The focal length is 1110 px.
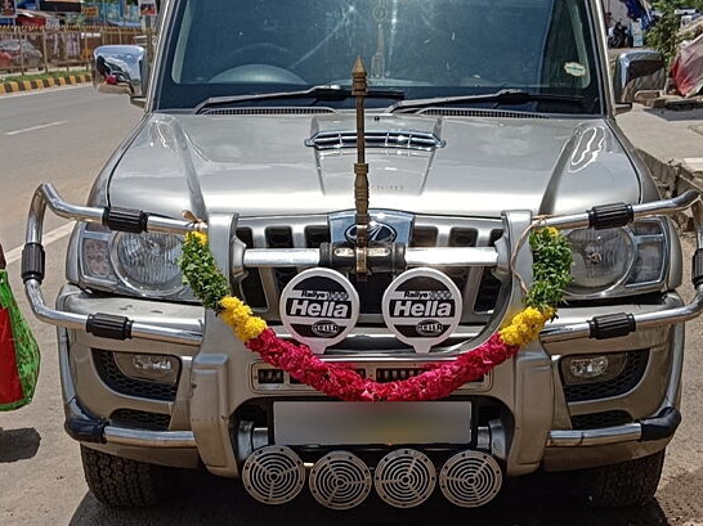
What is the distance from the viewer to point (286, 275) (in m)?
3.14

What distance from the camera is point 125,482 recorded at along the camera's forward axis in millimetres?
3752

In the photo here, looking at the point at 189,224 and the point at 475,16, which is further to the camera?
the point at 475,16

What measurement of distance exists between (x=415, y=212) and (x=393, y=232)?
0.10m

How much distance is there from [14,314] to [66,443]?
58 centimetres

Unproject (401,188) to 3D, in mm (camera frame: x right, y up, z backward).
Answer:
(145, 219, -3254)

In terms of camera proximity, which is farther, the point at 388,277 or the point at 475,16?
the point at 475,16

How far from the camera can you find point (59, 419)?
194 inches

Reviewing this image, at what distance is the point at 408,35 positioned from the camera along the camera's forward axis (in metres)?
4.40

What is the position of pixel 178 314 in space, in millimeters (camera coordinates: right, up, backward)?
(-489, -146, -3153)

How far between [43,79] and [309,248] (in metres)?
31.6

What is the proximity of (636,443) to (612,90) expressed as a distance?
1.74m

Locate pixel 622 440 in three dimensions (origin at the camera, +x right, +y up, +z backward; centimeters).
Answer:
(79, -52, -322)

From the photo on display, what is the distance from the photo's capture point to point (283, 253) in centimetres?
304

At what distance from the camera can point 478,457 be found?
3099 millimetres

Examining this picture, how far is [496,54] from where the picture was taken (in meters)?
4.38

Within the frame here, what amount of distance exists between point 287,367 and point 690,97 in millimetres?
17237

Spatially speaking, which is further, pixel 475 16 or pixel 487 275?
pixel 475 16

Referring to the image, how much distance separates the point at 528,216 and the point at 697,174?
6.40 metres

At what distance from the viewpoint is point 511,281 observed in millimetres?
3030

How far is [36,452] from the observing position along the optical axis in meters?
4.57
